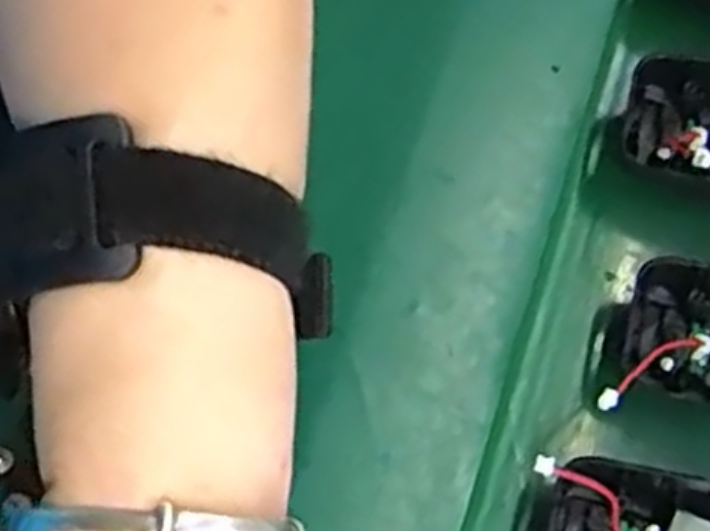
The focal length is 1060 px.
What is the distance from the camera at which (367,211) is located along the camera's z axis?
0.322 m

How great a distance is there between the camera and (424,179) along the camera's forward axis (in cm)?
32.5

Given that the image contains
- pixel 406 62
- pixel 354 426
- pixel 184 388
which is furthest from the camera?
pixel 406 62

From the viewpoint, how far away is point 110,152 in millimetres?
220

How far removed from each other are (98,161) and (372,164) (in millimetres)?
120

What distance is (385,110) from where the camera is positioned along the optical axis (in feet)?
1.080

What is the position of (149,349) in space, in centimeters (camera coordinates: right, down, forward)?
(-4.1, 1.7, 21.4)

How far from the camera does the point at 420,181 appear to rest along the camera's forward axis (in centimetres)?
32.4

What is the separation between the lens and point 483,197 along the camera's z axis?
0.325m

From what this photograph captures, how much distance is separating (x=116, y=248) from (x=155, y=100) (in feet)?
0.108

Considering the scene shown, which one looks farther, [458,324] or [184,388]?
[458,324]

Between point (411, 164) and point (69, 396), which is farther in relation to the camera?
point (411, 164)

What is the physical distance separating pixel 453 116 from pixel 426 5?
4.1 cm

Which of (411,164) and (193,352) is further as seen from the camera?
(411,164)

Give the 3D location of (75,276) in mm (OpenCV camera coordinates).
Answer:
(-57, 2, 219)

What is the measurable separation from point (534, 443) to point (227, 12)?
16.2 centimetres

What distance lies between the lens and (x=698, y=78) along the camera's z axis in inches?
13.46

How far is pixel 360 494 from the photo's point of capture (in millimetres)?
295

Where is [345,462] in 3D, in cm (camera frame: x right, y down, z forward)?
(-0.3, 5.6, 29.9)

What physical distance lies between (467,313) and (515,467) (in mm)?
48

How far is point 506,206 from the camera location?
32.7 cm

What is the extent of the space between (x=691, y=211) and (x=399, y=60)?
111mm

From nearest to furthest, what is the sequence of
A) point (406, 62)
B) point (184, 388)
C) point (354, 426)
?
point (184, 388) < point (354, 426) < point (406, 62)
